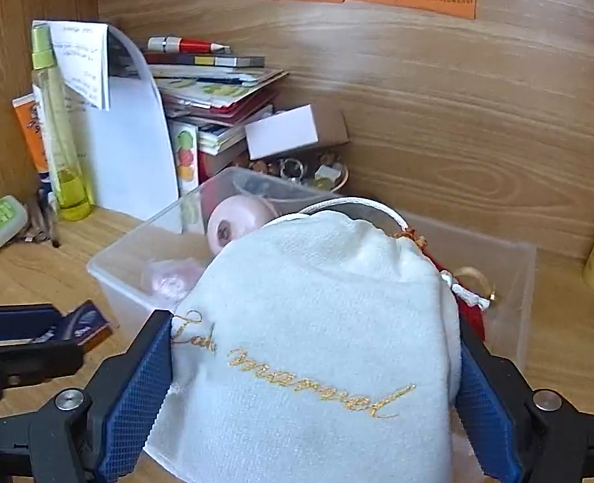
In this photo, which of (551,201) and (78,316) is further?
(551,201)

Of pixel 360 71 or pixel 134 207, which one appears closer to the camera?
pixel 360 71

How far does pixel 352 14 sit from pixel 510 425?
1.190 feet

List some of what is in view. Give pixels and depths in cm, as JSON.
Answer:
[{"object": "white pouch", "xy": [319, 390], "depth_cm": 8.6}]

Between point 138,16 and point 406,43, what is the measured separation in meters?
0.333

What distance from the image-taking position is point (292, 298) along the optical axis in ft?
0.333

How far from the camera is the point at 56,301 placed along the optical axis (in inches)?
12.23

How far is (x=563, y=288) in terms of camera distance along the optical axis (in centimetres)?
32.1

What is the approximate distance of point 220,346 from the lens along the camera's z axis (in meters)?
0.099

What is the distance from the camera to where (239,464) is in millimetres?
80

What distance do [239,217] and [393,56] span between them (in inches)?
8.00

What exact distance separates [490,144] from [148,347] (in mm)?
349

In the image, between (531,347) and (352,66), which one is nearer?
(531,347)

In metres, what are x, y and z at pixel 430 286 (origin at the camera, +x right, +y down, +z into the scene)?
(0.034, 0.012, 0.100)

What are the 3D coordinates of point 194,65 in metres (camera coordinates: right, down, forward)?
(-0.103, -0.173, 0.367)

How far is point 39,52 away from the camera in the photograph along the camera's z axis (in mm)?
311

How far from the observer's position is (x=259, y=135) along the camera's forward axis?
36.1cm

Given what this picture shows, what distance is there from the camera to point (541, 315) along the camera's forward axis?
297mm
